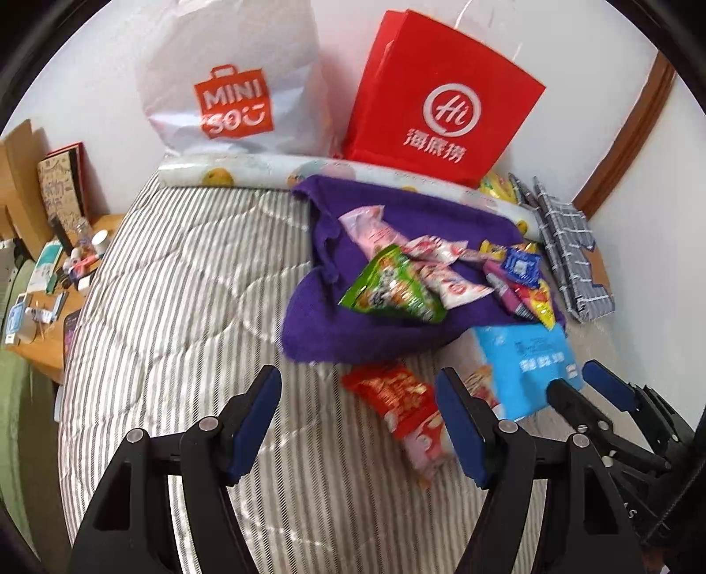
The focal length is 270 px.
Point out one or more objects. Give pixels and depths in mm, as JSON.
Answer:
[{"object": "red snack packet", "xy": [388, 393], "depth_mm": 187}, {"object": "striped mattress", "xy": [185, 309], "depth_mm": 204}]

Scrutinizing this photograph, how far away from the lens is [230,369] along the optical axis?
190mm

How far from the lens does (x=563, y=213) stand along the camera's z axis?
1.595 ft

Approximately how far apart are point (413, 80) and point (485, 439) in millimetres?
375

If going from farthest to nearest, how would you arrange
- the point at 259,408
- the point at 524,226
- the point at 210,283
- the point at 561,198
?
the point at 561,198 → the point at 524,226 → the point at 210,283 → the point at 259,408

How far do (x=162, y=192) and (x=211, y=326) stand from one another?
0.217 m

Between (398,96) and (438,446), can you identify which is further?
(398,96)

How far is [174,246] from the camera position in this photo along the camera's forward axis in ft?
0.765

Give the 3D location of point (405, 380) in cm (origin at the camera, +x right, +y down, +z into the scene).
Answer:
(3.6, 6.1, 19.6)

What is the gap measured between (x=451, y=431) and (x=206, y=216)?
311 millimetres

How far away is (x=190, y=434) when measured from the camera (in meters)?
0.065

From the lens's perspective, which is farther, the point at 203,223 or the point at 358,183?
the point at 358,183

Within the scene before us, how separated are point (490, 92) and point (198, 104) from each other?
1.237ft

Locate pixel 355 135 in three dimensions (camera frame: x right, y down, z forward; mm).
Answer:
(-4, -234, 336)

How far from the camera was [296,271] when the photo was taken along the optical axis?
26.0 cm

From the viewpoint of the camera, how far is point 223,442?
6.6cm

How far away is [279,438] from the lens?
0.567 feet

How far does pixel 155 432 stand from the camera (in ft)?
0.462
